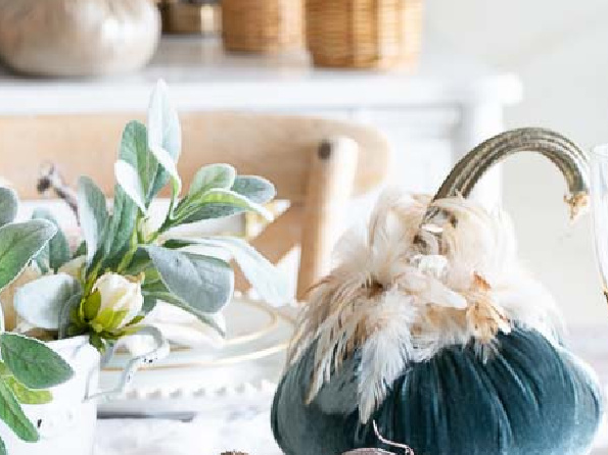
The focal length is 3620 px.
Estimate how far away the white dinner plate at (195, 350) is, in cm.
228.2
